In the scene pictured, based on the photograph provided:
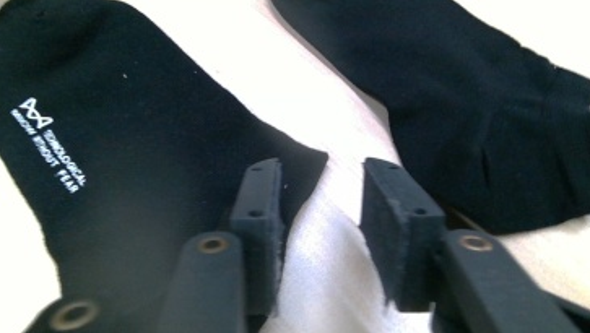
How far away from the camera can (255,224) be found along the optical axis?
71 millimetres

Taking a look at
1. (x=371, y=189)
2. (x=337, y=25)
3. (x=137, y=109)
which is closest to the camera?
(x=371, y=189)

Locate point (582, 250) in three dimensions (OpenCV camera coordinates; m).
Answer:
(0.099, 0.029, 0.121)

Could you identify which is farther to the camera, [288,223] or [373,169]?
[288,223]

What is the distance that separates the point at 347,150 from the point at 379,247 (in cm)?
6.1

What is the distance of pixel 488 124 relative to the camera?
145 mm

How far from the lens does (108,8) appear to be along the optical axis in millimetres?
169

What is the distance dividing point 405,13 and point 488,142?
82 millimetres

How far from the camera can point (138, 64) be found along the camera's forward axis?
6.14 inches

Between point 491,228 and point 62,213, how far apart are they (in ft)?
0.445

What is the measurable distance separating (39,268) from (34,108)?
6.0 centimetres

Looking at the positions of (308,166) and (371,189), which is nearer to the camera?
(371,189)

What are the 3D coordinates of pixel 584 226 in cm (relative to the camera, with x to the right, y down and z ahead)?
(10.3, 2.1, 12.6)

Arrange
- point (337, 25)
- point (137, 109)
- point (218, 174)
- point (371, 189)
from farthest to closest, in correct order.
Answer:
point (337, 25)
point (137, 109)
point (218, 174)
point (371, 189)

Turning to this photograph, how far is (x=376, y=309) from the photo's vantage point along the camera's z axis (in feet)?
0.366

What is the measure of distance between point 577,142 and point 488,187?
1.73 inches

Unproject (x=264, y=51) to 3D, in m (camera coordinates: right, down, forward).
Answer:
(-0.015, -0.055, 0.169)

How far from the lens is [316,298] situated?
0.371 feet

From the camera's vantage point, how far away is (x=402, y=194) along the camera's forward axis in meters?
0.082

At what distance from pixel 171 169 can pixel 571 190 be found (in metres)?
0.145

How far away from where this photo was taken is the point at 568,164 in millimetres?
137

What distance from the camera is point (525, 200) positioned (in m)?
0.131
